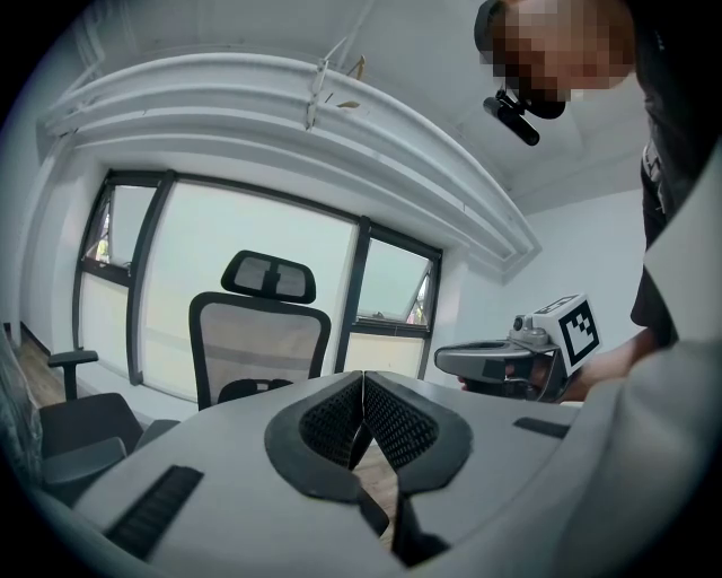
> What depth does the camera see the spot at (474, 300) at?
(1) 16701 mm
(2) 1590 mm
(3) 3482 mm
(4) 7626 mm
2
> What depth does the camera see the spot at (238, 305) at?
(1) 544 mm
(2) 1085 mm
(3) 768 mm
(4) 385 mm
1
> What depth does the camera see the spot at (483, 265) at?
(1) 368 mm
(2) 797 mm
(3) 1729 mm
3
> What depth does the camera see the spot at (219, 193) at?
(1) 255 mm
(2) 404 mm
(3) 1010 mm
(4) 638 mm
3
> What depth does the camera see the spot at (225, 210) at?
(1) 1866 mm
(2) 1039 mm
2
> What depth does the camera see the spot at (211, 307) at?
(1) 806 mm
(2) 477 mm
2
